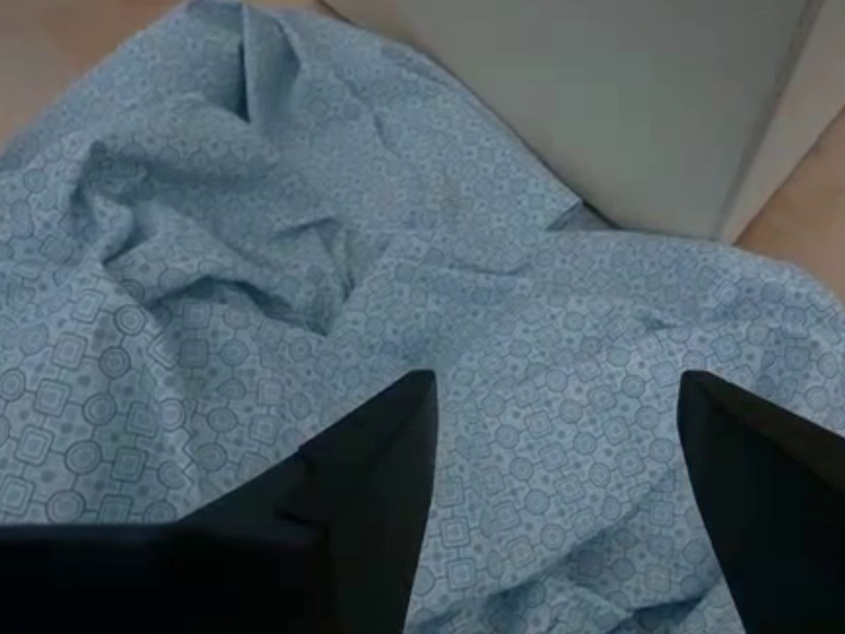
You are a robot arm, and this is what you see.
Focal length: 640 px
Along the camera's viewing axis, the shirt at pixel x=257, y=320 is 19.9 centimeters out.
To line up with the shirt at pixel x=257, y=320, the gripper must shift left.
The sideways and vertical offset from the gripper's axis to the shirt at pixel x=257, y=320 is 8.5 centimeters left and 2.5 centimeters down.
